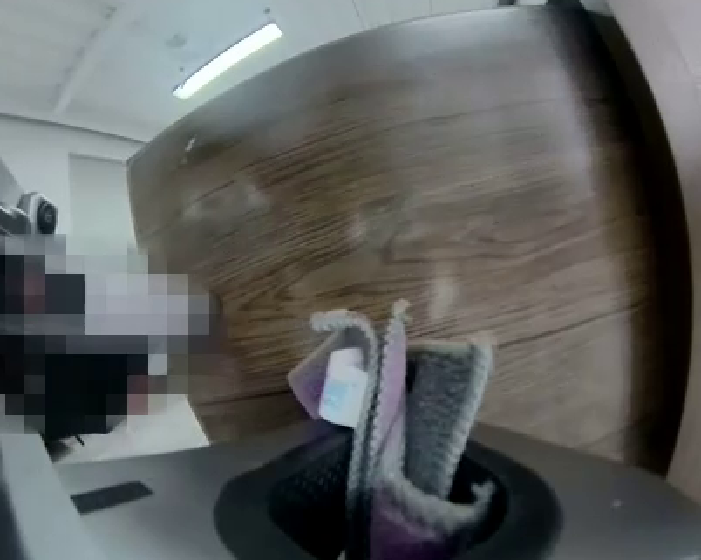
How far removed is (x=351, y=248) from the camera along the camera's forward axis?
0.146 m

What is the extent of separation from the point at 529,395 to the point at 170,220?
0.876 ft

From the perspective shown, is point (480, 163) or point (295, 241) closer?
point (480, 163)

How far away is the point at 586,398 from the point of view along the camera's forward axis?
0.120 metres

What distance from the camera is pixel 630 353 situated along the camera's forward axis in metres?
0.109

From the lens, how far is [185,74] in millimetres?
1971

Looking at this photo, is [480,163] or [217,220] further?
[217,220]

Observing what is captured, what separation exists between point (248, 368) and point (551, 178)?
0.220 meters

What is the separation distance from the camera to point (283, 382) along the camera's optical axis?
0.540ft

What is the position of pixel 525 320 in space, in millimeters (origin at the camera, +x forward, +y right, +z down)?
(126, 97, 23)

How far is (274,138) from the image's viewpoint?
15.1cm

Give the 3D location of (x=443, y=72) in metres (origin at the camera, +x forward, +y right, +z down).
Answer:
(0.124, 0.049, -0.122)

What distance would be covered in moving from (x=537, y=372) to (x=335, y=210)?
153 millimetres

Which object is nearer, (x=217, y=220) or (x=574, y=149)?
(x=574, y=149)

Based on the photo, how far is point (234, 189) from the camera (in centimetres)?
16.0

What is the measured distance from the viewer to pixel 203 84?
208.3 centimetres

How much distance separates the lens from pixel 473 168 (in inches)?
4.91

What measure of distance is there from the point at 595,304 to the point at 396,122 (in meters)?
0.157

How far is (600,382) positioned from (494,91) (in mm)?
195

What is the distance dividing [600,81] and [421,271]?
6.81 inches

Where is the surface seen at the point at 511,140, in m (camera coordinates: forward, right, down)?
(0.118, 0.086, -0.078)
